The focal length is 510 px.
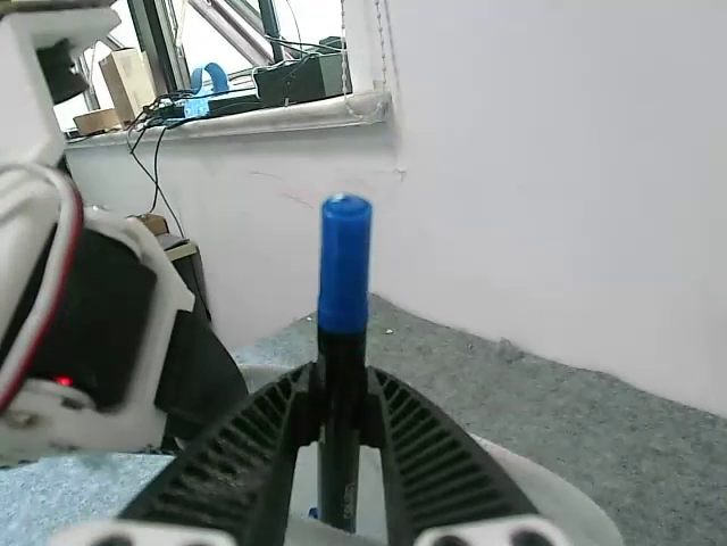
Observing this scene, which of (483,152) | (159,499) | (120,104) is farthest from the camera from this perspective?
(120,104)

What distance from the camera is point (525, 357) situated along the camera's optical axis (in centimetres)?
50.3

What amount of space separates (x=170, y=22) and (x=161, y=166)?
1.238ft

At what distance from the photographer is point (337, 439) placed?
12.8 cm

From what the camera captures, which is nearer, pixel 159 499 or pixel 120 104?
pixel 159 499

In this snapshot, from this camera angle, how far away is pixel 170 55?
1283 millimetres

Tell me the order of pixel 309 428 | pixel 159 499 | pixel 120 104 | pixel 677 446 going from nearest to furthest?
pixel 159 499
pixel 309 428
pixel 677 446
pixel 120 104

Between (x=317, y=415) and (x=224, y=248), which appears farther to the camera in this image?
(x=224, y=248)

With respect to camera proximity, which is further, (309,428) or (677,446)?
(677,446)

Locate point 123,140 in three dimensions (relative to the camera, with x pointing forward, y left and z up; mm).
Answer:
(1300, 634, 337)

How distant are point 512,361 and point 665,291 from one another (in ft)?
0.497

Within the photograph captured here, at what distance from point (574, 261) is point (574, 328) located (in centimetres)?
6.4

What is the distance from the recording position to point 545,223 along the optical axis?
470mm

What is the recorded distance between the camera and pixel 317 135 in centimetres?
71.1

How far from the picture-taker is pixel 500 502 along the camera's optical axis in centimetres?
8.5

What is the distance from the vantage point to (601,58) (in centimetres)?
39.1

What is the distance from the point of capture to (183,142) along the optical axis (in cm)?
105.4

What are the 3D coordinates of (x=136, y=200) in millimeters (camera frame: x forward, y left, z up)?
(1385, 639, 197)

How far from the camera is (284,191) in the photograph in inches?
32.36

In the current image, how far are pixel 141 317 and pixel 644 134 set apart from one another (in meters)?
0.381

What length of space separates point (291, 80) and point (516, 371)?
1.782 ft

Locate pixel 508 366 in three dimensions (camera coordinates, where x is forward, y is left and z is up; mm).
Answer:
(492, -129, -89)

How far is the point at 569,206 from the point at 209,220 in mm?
828
